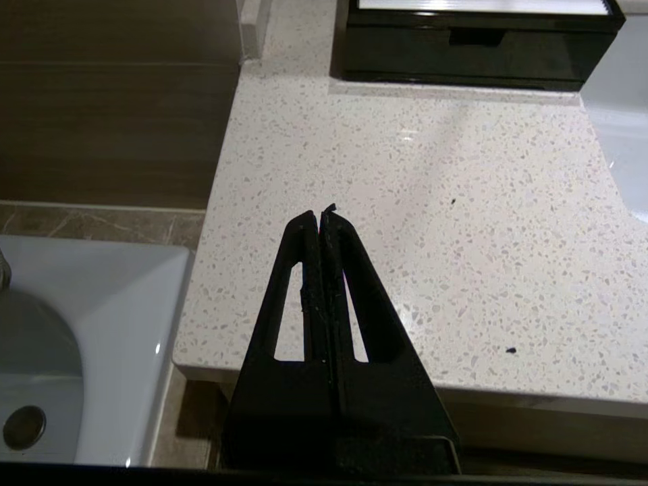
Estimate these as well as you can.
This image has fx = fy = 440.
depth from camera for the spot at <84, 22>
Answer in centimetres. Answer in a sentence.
The spot at <84, 22> is at a depth of 40.1 centimetres.

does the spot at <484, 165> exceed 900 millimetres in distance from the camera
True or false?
False.

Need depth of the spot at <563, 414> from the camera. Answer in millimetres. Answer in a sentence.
Relative to the camera, the spot at <563, 414> sits at a depth of 292 millimetres.

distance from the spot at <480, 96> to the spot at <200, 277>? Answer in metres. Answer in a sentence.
The distance separating the spot at <480, 96> and the spot at <200, 277> is roughly 0.300 metres.

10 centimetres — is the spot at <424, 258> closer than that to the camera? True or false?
False.

